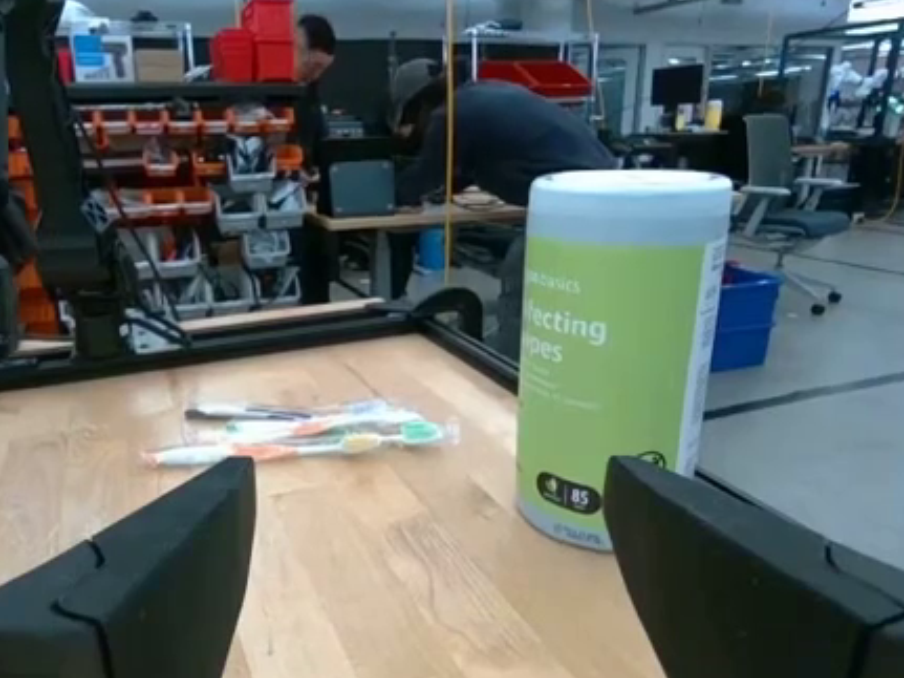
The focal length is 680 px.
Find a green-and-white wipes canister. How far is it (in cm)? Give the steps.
Pixel: (628, 227)
Opposite edges: (520, 349), (708, 366)
Span in pixels = sqrt((708 - 520)**2 + (366 - 349)**2) = 189 px
Real span ~ 10.2 cm
Depth = focal length * real span / span in pixels = 680 * 10.2 / 189 = 36.7 cm
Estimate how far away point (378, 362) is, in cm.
74.7
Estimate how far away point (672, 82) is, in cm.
492.4
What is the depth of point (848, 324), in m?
3.473
